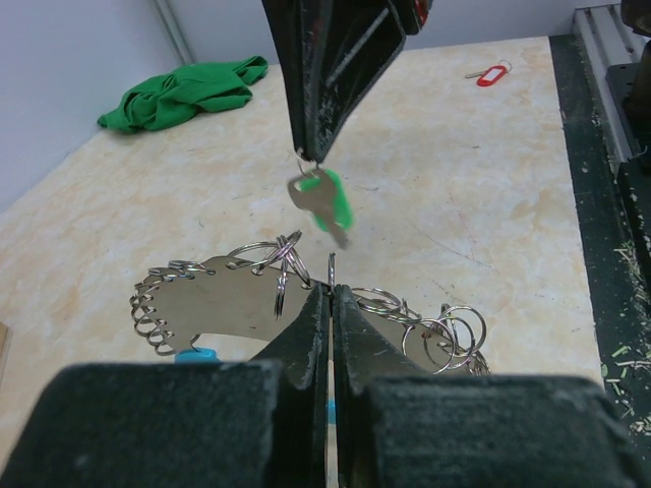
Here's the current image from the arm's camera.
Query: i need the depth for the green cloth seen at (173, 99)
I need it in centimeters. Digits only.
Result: 60.3
